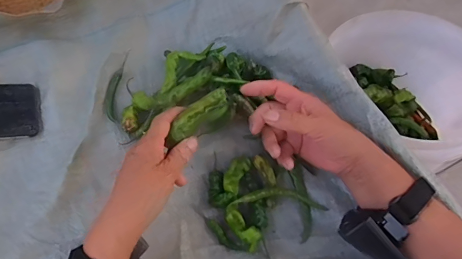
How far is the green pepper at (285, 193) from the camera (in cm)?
44.4
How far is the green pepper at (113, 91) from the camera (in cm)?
52.8
